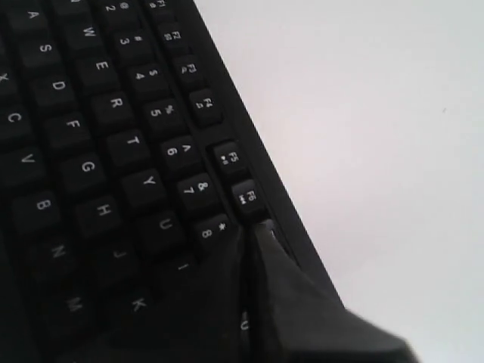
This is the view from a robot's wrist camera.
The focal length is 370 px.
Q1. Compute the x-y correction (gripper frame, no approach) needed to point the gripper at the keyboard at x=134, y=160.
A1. left 1.8 inches / up 0.9 inches

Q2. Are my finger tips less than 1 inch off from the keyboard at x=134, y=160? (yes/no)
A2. no

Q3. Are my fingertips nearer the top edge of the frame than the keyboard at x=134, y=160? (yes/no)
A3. no

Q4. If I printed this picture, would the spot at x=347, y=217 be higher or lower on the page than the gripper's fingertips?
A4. higher

